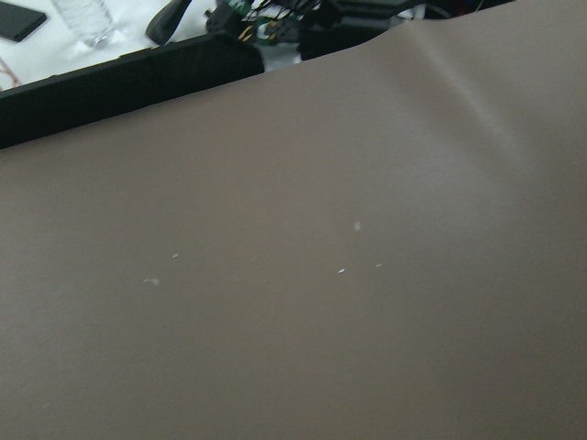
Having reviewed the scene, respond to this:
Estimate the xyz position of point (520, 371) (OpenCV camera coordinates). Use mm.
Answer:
(147, 97, 275)

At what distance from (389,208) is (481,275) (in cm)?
8.7

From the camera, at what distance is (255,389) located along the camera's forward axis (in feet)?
0.92

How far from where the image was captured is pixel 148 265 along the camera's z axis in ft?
1.11

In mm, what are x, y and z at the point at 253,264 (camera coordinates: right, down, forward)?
(-31, 33, 332)

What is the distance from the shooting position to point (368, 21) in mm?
484

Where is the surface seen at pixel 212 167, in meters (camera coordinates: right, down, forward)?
(-0.075, -0.051, 0.391)

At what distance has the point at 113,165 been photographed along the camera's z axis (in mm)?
400

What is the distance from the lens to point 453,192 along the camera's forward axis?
0.36m

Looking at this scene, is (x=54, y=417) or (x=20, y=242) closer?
(x=54, y=417)

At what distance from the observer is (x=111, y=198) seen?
377mm

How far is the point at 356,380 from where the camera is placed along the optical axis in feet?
0.91

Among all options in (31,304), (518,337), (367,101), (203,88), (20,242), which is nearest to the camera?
(518,337)

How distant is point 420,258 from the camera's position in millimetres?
326

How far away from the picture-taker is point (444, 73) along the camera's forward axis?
44.6cm

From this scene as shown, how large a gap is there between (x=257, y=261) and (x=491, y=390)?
182 mm

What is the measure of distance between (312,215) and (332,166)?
0.187 ft

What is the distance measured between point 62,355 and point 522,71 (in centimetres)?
49.2

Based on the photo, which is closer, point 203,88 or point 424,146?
point 424,146

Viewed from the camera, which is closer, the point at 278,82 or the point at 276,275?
the point at 276,275

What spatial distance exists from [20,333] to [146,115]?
0.771 feet

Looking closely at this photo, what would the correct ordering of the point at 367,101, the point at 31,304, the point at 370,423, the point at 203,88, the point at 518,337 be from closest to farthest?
the point at 370,423
the point at 518,337
the point at 31,304
the point at 367,101
the point at 203,88
